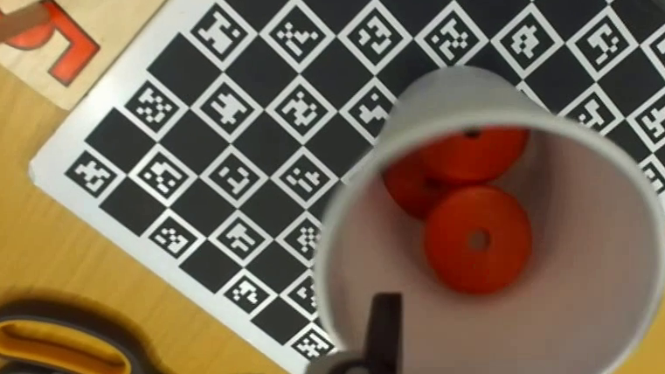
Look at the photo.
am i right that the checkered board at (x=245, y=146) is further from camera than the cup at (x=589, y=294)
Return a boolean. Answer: true
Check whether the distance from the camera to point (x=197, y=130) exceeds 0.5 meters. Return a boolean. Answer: false
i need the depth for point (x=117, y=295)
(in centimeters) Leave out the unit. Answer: 30.8
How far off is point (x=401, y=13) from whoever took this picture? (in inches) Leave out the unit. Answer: 9.3
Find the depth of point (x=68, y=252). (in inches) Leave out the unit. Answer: 11.8
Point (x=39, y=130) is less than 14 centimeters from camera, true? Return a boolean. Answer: false
